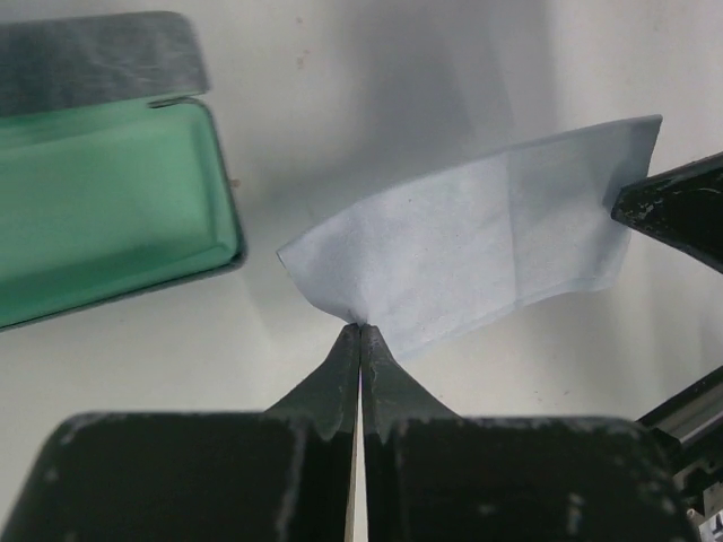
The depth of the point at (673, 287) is 28.8 centimeters.
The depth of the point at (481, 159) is 15.1 centimeters.
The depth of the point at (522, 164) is 15.6 centimeters.
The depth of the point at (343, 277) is 14.2 centimeters.
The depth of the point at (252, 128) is 18.1 centimeters.
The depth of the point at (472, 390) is 25.1 centimeters.
